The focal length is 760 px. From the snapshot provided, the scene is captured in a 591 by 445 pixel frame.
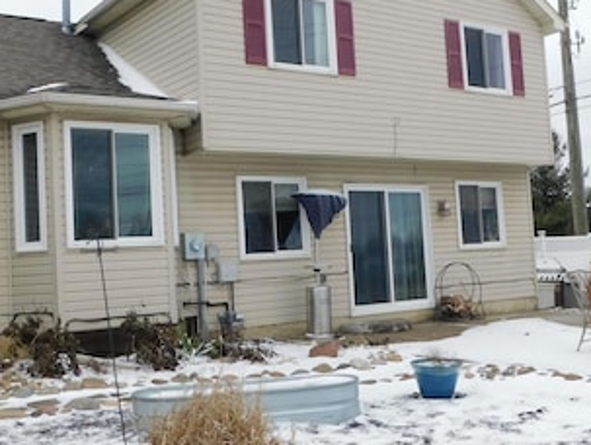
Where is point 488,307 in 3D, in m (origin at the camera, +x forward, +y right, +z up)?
(13.05, 3.35, -1.46)

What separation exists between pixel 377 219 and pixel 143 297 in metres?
4.18

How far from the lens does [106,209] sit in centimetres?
924

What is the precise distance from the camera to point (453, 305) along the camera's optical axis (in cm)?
1221

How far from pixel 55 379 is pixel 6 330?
5.39 feet

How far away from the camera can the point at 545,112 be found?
1336 cm

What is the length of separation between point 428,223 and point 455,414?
7.21m

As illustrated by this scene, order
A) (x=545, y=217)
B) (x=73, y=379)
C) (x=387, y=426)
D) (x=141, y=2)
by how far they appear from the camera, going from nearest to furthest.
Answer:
(x=387, y=426) < (x=73, y=379) < (x=141, y=2) < (x=545, y=217)

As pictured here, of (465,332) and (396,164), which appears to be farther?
(396,164)

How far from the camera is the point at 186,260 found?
10133mm

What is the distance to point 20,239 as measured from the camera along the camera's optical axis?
936 cm

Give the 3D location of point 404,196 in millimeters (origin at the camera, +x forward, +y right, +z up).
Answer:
(12333, 1790, 433)

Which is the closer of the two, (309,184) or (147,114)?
(147,114)

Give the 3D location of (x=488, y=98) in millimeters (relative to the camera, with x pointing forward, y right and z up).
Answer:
(12605, 3251, 2084)

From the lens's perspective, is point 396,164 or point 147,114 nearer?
point 147,114

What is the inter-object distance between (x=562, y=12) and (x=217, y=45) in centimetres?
979

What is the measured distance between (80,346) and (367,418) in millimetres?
4470

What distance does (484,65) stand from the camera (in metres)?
12.7

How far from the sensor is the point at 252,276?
35.1 ft

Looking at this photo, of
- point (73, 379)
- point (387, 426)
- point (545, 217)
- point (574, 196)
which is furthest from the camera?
point (545, 217)

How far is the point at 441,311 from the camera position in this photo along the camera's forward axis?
12.3m

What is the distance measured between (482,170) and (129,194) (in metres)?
6.54

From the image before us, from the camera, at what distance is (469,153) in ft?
40.3
